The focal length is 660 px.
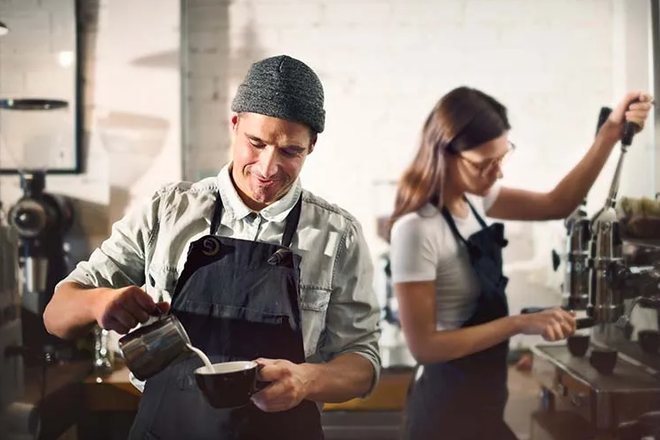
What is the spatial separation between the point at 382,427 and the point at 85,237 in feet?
2.50

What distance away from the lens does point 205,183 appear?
1.37 m

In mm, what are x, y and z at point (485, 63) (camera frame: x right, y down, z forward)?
(328, -329, 1399)

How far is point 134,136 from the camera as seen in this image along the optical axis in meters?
1.45

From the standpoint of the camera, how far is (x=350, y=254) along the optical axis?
4.46 ft

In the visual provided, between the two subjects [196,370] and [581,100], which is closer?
[196,370]

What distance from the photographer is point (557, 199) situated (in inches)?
55.4

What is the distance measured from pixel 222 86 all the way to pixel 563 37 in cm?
73

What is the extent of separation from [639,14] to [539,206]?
0.46 m

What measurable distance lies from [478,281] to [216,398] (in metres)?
0.59

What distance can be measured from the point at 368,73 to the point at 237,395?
2.34 ft

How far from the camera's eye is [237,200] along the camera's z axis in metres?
1.32

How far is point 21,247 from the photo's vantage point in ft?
4.85

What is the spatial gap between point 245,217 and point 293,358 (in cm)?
29

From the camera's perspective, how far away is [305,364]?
130 centimetres

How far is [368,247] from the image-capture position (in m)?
1.38

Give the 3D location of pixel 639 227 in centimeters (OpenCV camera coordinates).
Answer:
(66, 2, 141)

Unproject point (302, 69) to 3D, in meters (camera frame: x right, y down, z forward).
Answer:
(-0.05, -0.29, 1.29)

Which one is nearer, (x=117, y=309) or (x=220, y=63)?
(x=117, y=309)

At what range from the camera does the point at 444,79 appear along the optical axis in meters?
1.40
